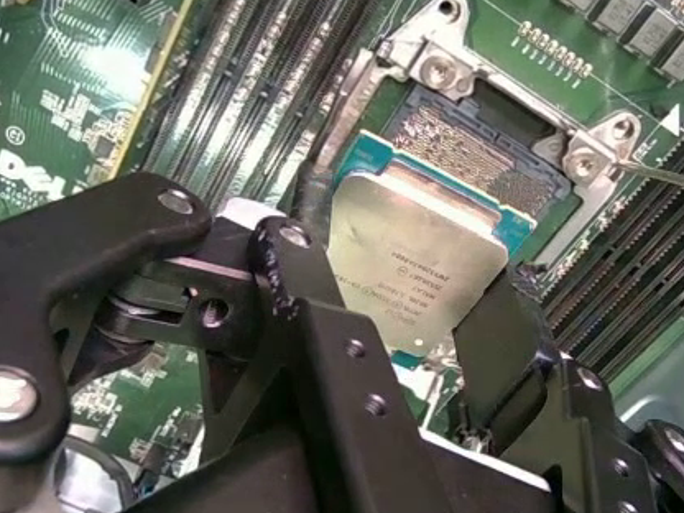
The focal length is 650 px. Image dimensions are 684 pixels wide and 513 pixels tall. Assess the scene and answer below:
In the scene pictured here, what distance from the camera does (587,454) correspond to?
0.303 feet

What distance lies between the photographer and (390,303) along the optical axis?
0.164 m

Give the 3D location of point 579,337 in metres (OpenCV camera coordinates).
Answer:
(0.075, 0.026, 0.201)

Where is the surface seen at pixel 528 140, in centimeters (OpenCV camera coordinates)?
(4.9, -3.1, 17.2)

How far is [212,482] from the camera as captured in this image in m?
0.067

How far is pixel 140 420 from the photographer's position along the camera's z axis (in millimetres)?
230

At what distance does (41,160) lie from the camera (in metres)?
0.184

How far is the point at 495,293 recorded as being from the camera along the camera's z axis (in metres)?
0.152

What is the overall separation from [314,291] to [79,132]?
110 mm

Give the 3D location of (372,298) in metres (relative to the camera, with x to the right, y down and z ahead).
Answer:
(0.008, 0.011, 0.163)

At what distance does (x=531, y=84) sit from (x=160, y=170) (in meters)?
0.101

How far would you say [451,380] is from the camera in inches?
8.40

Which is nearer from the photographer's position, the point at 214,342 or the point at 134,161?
the point at 214,342

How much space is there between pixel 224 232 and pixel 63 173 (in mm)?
91

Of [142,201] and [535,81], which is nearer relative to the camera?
[142,201]

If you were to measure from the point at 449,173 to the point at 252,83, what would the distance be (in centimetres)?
5.7

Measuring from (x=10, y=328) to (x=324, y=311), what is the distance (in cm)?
4.0

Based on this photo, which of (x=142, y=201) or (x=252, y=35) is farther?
(x=252, y=35)

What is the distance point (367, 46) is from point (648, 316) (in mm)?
117

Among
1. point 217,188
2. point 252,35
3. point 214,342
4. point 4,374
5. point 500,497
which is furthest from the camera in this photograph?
point 217,188

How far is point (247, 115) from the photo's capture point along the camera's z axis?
17.3 cm

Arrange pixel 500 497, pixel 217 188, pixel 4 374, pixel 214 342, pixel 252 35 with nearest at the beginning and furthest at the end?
pixel 4 374 → pixel 500 497 → pixel 214 342 → pixel 252 35 → pixel 217 188

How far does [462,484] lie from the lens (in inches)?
3.28
